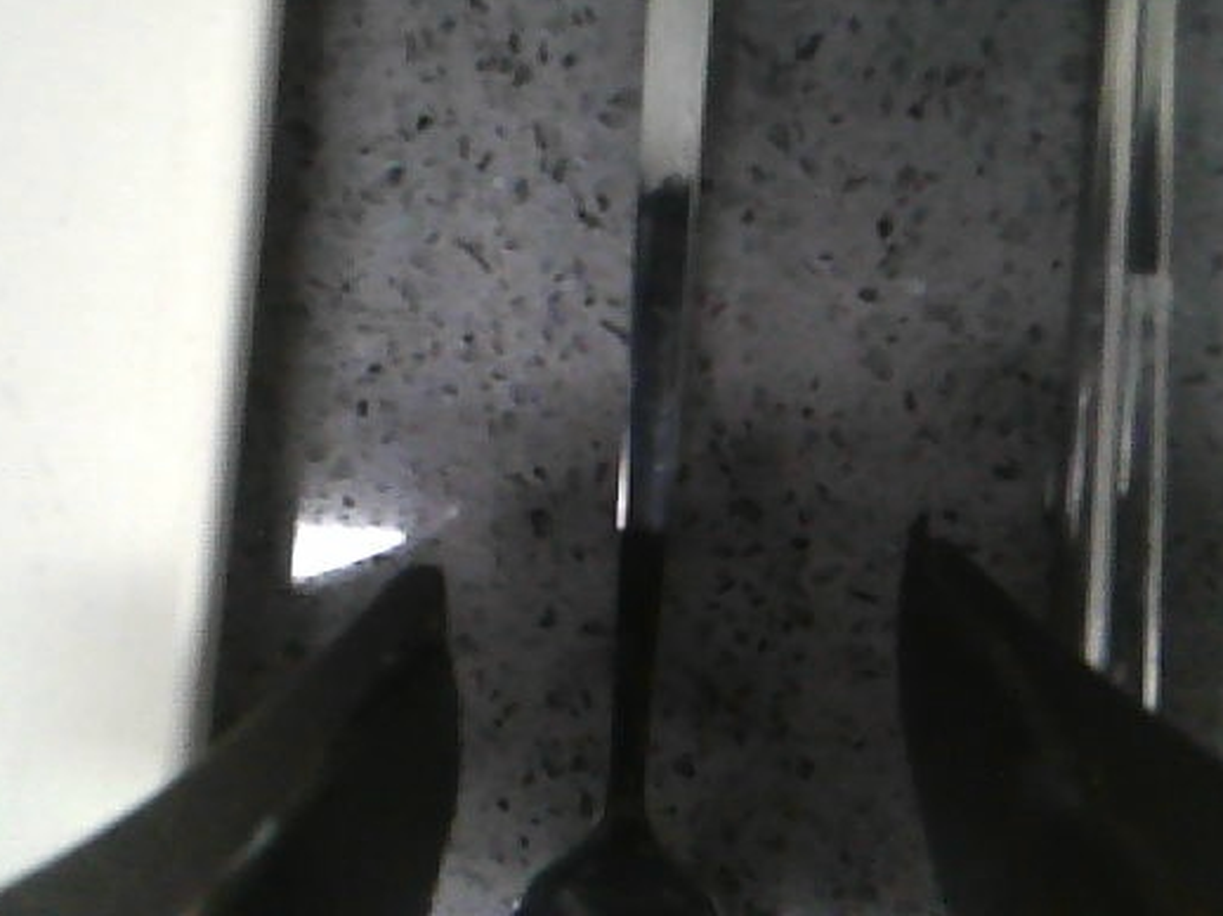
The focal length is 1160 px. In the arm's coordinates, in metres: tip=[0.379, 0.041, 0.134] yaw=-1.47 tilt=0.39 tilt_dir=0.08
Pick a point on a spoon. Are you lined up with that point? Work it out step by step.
Spoon: pixel (619, 869)
Spot straight below the gripper: (682, 596)
Error right in the picture ~ -0.008 m
Error up in the picture ~ -0.027 m
Picture right, in the arm's axes = (cos(yaw), sin(yaw)) = (cos(-1.47), sin(-1.47)) = (0.101, -0.995)
Picture up, in the arm's axes = (-sin(yaw), cos(yaw)) = (0.995, 0.101)
Move = error right * picture right + error up * picture up = -0.008 * (0.101, -0.995) + (-0.027) * (0.995, 0.101) = (-0.028, 0.005) m
New position = tip + move = (0.379, 0.041) + (-0.028, 0.005) = (0.351, 0.046) m
Length of the move = sqrt((-0.028)**2 + 0.005**2) = 0.028 m
Lined up (within 0.02 m)? 0.028 >= 0.02, so no
